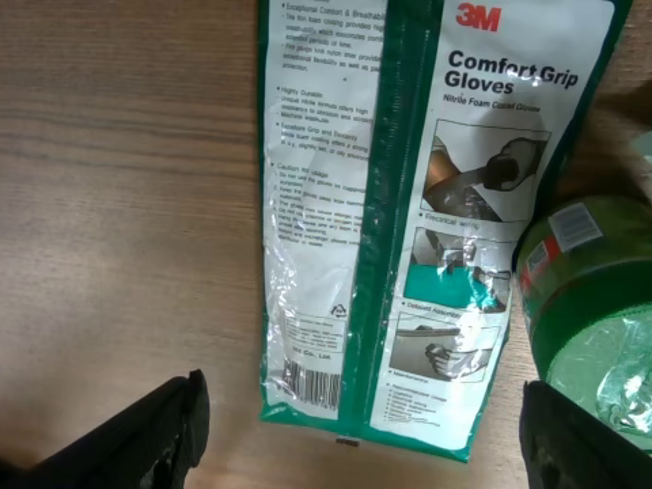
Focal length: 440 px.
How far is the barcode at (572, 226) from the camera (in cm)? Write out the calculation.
Actual span ≈ 1.5 cm
Opposite edges: (554, 234), (593, 218)
Span in pixels = sqrt((593 - 554)^2 + (234 - 218)^2) = 42 px
Distance from the camera = focal length * actual span / span in pixels = 440 * 1.5 / 42 = 15.7 cm
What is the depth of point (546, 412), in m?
0.08
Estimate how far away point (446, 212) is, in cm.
19.4
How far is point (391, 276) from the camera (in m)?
0.22
